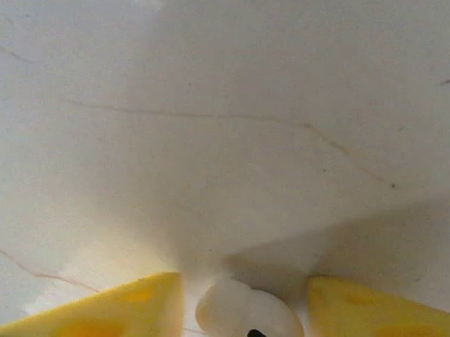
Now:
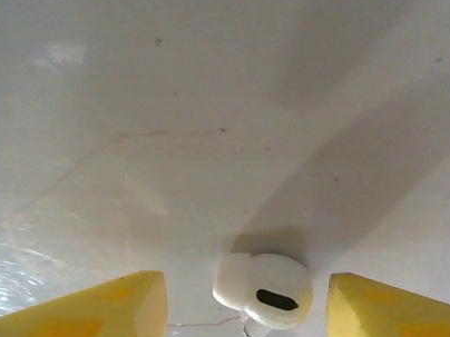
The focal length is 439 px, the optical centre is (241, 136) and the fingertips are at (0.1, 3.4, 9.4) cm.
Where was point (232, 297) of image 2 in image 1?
[221, 330]
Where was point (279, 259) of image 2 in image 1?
[276, 302]
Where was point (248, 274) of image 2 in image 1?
[246, 308]
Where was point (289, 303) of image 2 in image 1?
out of view
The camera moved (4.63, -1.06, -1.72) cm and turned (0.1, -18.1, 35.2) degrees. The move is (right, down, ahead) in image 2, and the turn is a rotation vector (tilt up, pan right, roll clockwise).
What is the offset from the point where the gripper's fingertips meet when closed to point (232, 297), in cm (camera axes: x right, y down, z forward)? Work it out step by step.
Same point in image 1: (221, 330)
Lens distortion: small
Without the rotation = (221, 330) rotated by (-0.1, 18.1, -35.2) degrees = (482, 277)
Shift in x = 482 − 232 = 250 px
Pixels from centre = 482 − 241 = 241 px
Depth = (focal length × move right − pixels from centre × move ahead) / shift = (439 × 4.63 − 241 × (-1.72)) / 250 = (2032.57 − (-414.52)) / 250 = 2447.09 / 250 = 9.8 cm
Right of the camera = (x − centre x) × depth / focal length = (232 − 241) × 9.8 / 439 = -0.2 cm
Down from the camera = (y − centre y) × depth / focal length = (297 − 136) × 9.8 / 439 = 3.6 cm
Offset = (right, down, depth) − fingertips = (-0.2, 3.6, 9.8) − (0.1, 3.4, 9.4) = (-0.3, 0.2, 0.4) cm
Between the fingers? yes
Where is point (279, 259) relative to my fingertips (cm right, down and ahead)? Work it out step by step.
Same point in image 1: (276, 302)
Lens distortion: small
Without the rotation = (276, 302) rotated by (-0.1, 18.1, -35.2) degrees = (520, 221)
Shift in x = 520 − 279 = 241 px
Pixels from centre = 520 − 241 = 279 px
Depth = (focal length × move right − pixels from centre × move ahead) / shift = (439 × 4.63 − 279 × (-1.72)) / 241 = (2032.57 − (-479.88)) / 241 = 2512.45 / 241 = 10.4 cm
Right of the camera = (x − centre x) × depth / focal length = (279 − 241) × 10.4 / 439 = 0.9 cm
Down from the camera = (y − centre y) × depth / focal length = (259 − 136) × 10.4 / 439 = 2.9 cm
Offset = (right, down, depth) − fingertips = (0.9, 2.9, 10.4) − (0.1, 3.4, 9.4) = (0.8, -0.5, 1.0) cm
Between the fingers? maybe
